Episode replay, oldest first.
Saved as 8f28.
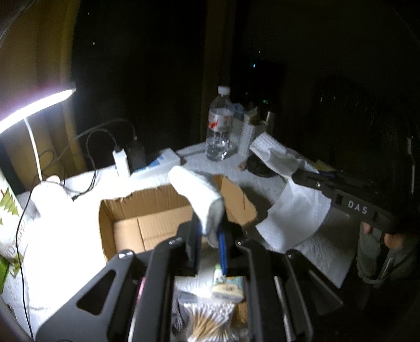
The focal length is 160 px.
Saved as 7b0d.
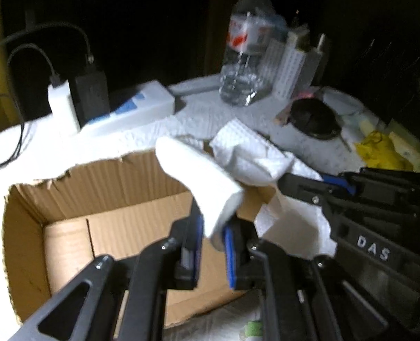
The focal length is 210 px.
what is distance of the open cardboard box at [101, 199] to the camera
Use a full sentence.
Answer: The z-distance from the camera to the open cardboard box at [101, 199] is 18.3 cm.
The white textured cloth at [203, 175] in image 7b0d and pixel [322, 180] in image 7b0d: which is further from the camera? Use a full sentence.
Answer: Of the white textured cloth at [203, 175] in image 7b0d and pixel [322, 180] in image 7b0d, the one farther from the camera is pixel [322, 180] in image 7b0d.
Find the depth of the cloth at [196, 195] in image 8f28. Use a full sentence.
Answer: The depth of the cloth at [196, 195] in image 8f28 is 10.3 cm.
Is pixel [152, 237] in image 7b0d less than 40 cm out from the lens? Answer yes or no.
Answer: Yes.
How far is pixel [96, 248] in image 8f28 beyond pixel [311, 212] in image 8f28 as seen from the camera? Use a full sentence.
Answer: The camera's distance to pixel [96, 248] in image 8f28 is greater than its distance to pixel [311, 212] in image 8f28 by 6.1 cm.
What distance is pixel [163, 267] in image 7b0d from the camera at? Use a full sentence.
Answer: As far as I can tell, pixel [163, 267] in image 7b0d is 6.9 cm from the camera.
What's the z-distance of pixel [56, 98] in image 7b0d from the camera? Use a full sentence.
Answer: The distance between the lens and pixel [56, 98] in image 7b0d is 18.4 cm.
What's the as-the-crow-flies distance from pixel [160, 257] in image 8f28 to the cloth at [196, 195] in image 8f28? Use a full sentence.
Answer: The direct distance between pixel [160, 257] in image 8f28 and the cloth at [196, 195] in image 8f28 works out to 4.7 cm.
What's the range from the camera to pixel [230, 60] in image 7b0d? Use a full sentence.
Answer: Along the camera's viewing axis, pixel [230, 60] in image 7b0d is 30.3 cm out.
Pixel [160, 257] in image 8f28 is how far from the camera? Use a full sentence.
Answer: Pixel [160, 257] in image 8f28 sits 6.5 cm from the camera.
